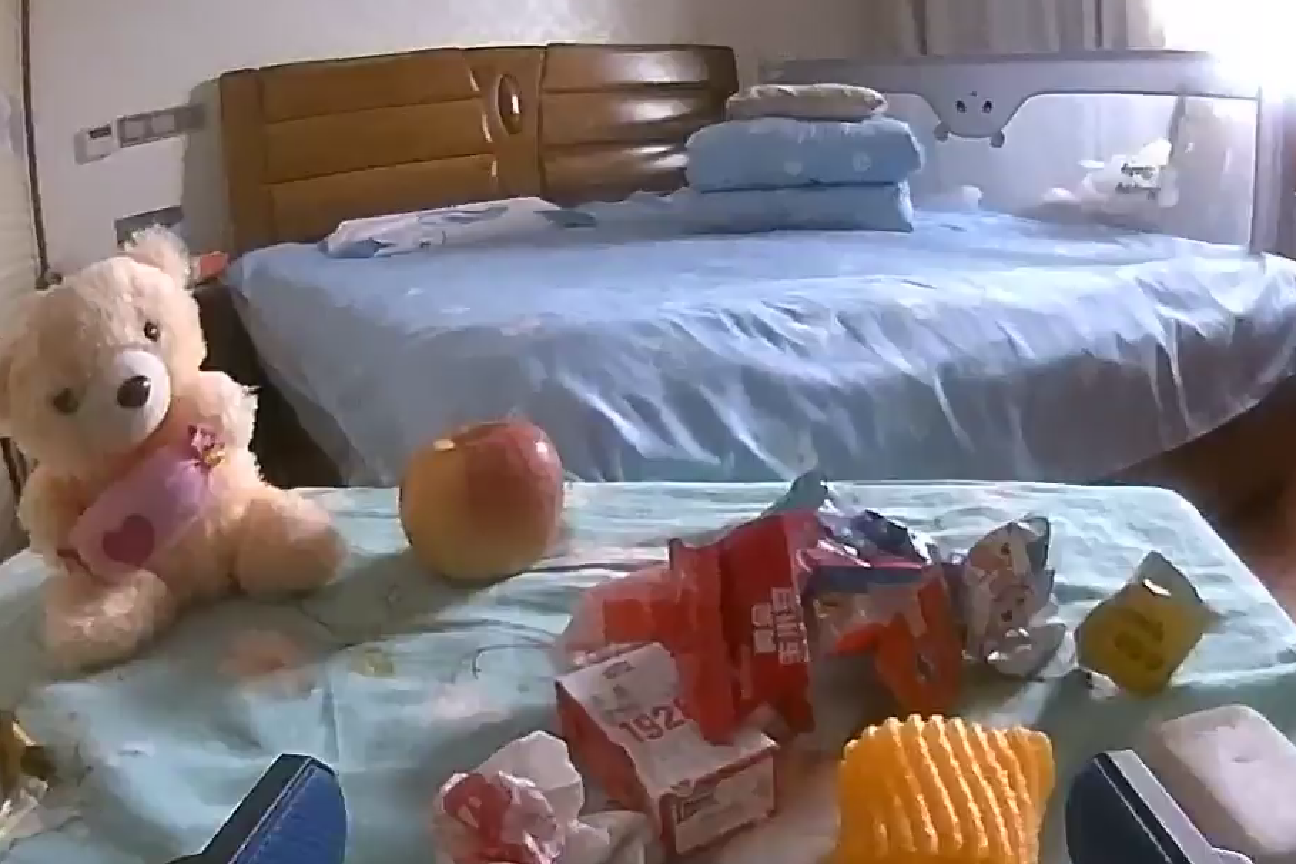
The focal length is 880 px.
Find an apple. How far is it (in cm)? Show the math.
Location: (481, 494)
Opposite edges: (404, 529), (564, 476)
Size in pixels = sqrt((564 - 404)^2 + (529 - 476)^2) = 169 px
Physical size ≈ 9.2 cm
Distance from the camera = focal length * physical size / size in pixels = 880 * 9.2 / 169 = 47.9 cm
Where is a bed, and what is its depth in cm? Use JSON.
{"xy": [779, 330], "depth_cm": 77.7}
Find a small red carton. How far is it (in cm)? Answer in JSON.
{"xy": [672, 746], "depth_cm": 30.0}
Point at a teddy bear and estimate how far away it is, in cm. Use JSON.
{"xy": [151, 459], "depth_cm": 38.9}
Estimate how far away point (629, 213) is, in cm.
238.1
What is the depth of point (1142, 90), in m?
1.769
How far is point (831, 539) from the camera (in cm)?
41.1
